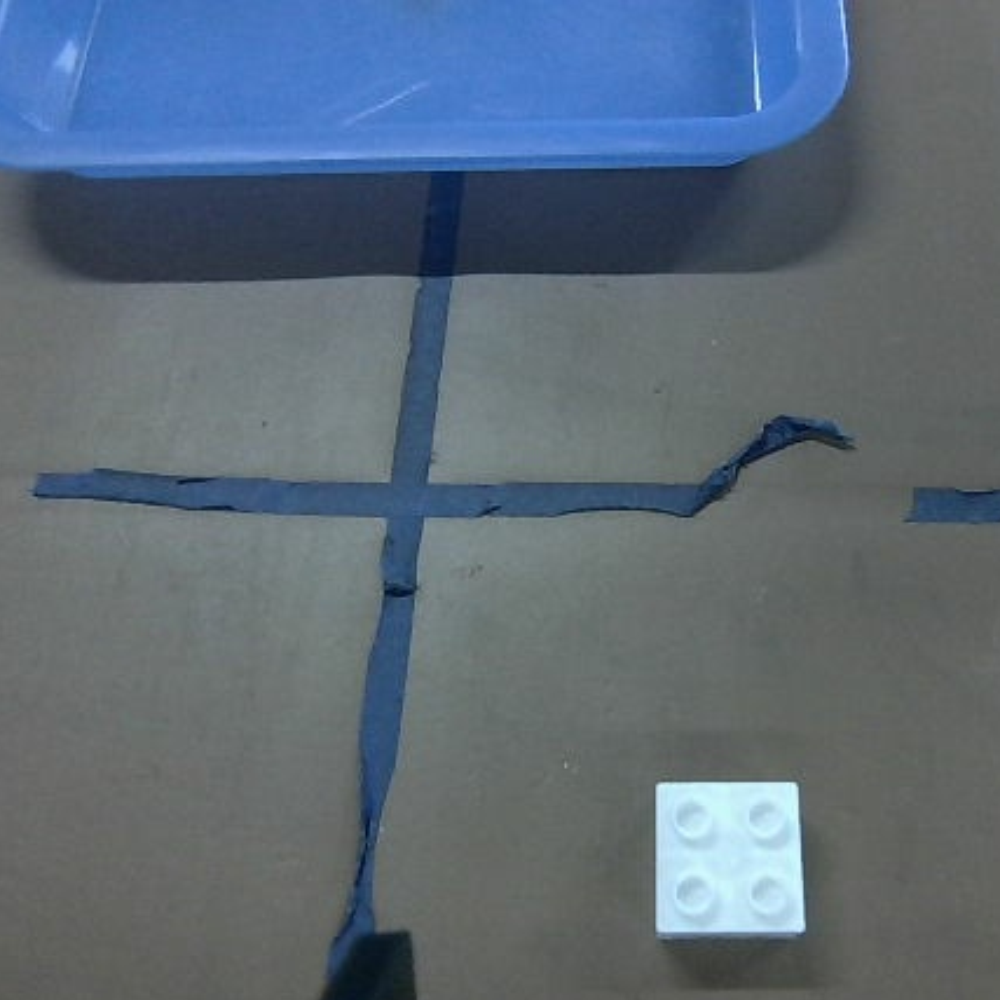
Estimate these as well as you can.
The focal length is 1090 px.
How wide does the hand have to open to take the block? 0.031 metres
